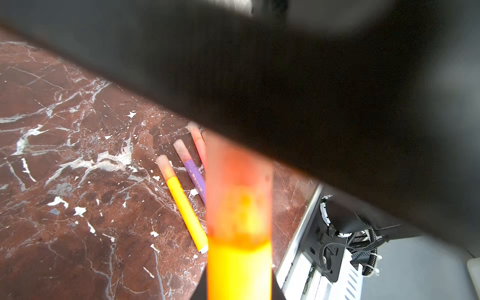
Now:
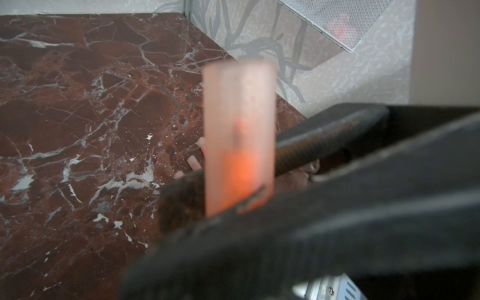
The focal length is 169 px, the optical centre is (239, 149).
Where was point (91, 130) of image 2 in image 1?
[61, 98]
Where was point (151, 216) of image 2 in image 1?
[123, 204]
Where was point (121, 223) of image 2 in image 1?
[83, 210]
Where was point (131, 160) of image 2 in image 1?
[106, 137]
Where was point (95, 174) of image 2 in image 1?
[59, 150]
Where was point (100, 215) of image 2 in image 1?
[57, 199]
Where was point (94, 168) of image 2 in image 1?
[58, 143]
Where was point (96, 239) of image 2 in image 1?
[48, 227]
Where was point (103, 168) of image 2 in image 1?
[69, 143]
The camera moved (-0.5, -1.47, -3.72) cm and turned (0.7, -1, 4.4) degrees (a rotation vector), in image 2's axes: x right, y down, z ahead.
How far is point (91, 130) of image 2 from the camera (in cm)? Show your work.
Match in image 1: (61, 98)
Lens distortion: small
Corrected for the turn = (61, 98) rotated by (-0.7, 1, -4.4) degrees = (64, 115)
Parallax in x = 64 − 91 = -27 px
Pixels from centre = 64 − 239 = -175 px
Depth = (focal length × move right − pixels from centre × move ahead) ÷ parallax = (169 × (-0.5) − (-175) × (-3.72)) ÷ (-27) = (-84.5 − 651) ÷ (-27) = -735.5 ÷ (-27) = 27.2 cm
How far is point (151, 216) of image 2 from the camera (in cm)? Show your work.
Match in image 1: (123, 204)
Lens distortion: small
Corrected for the turn = (123, 204) rotated by (-0.7, 1, -4.4) degrees = (131, 214)
Parallax in x = 131 − 151 = -20 px
Pixels from centre = 131 − 239 = -108 px
Depth = (focal length × move right − pixels from centre × move ahead) ÷ parallax = (169 × (-0.5) − (-108) × (-3.72)) ÷ (-20) = (-84.5 − 401.76) ÷ (-20) = -486.26 ÷ (-20) = 24.3 cm
